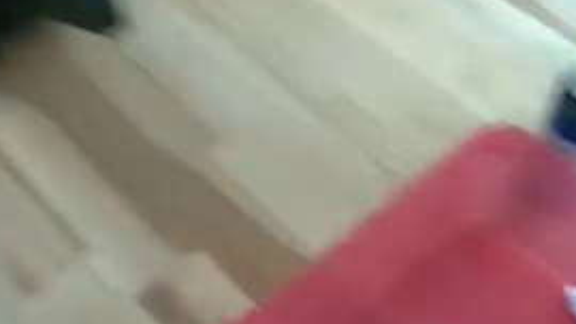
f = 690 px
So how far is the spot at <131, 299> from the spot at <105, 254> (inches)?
Roughly 1.3 in.

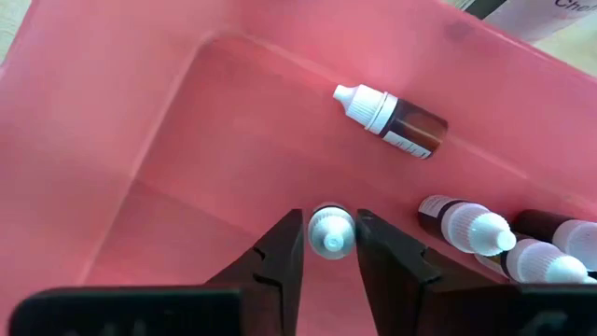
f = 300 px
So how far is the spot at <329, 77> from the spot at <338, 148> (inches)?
Roughly 1.3 in.

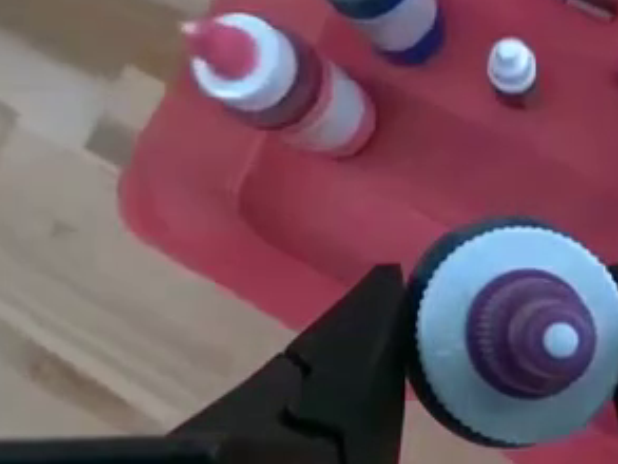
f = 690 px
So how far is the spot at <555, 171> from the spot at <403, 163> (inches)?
Roughly 2.5 in.

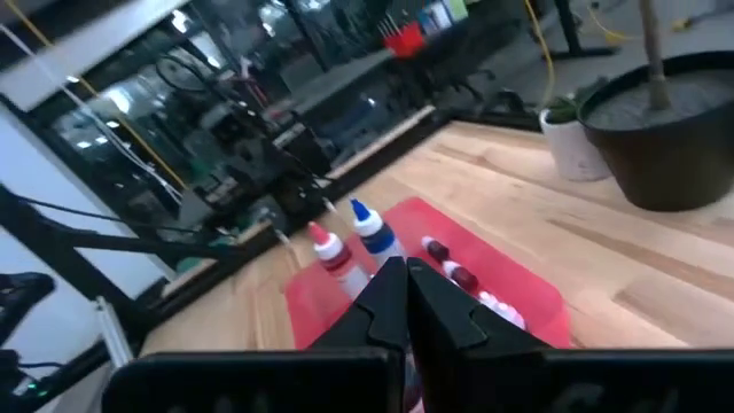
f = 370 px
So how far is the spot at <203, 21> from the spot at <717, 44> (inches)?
Roughly 128.4 in.

